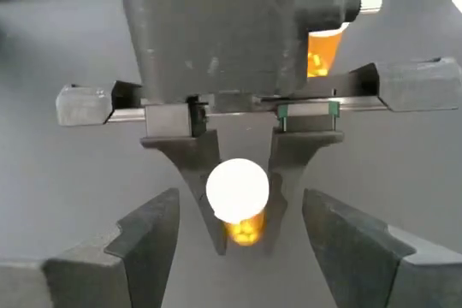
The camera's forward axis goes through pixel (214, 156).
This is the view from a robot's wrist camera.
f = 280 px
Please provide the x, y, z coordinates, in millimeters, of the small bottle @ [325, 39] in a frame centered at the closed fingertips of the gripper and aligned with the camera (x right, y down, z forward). [81, -116, 117]
